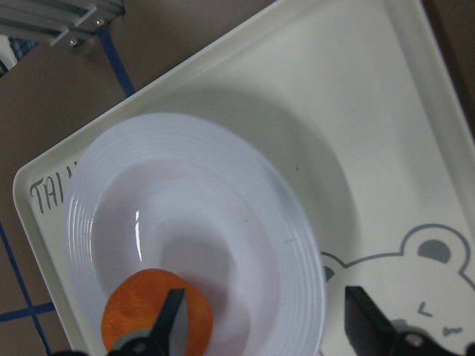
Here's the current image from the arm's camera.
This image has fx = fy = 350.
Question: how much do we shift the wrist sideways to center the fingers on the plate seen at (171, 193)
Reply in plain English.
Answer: The sideways correction needed to align the end effector with the plate seen at (171, 193) is 6.5 centimeters left.

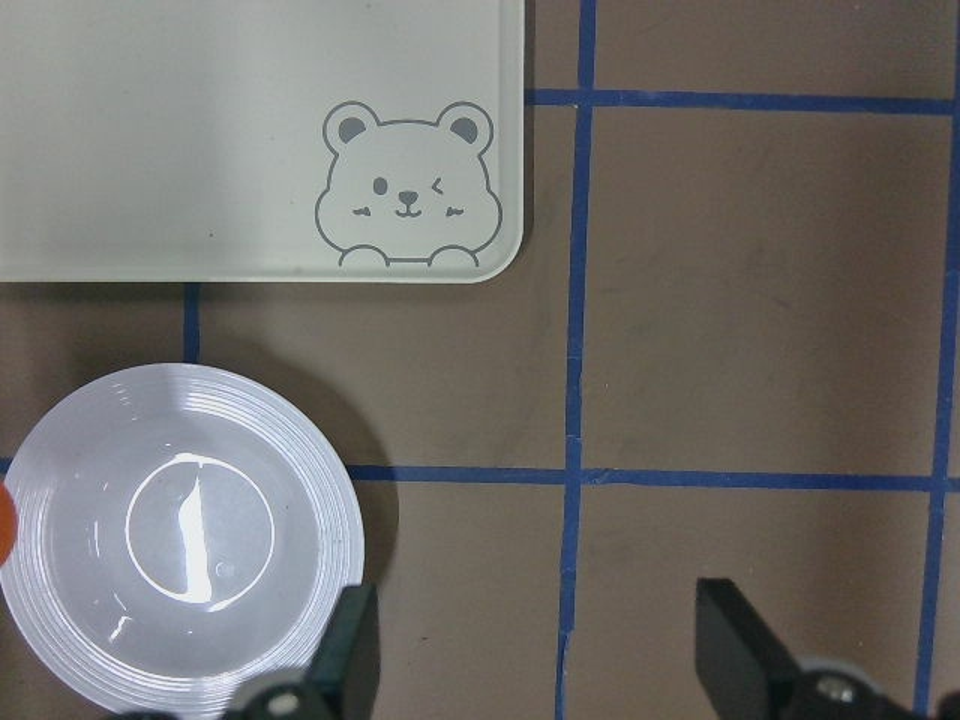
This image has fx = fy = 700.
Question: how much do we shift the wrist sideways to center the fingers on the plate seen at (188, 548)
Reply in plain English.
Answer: The sideways correction needed to align the end effector with the plate seen at (188, 548) is 20.2 centimeters left.

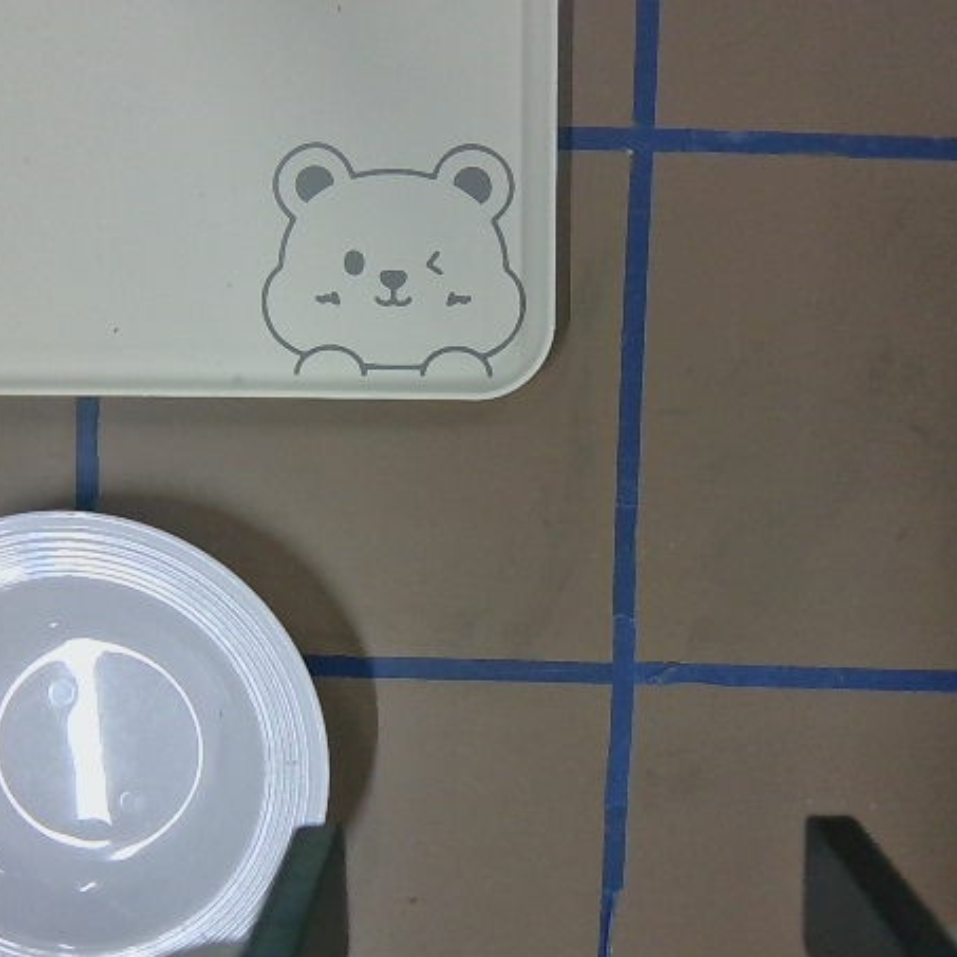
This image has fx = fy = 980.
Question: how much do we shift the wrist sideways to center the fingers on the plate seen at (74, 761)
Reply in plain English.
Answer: The sideways correction needed to align the end effector with the plate seen at (74, 761) is 20.6 centimeters left.

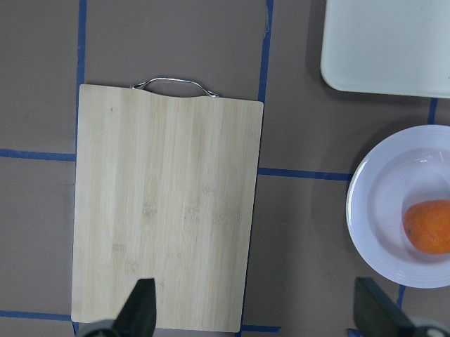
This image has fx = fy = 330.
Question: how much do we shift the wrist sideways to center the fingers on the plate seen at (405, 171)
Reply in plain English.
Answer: The sideways correction needed to align the end effector with the plate seen at (405, 171) is 22.8 centimeters right.

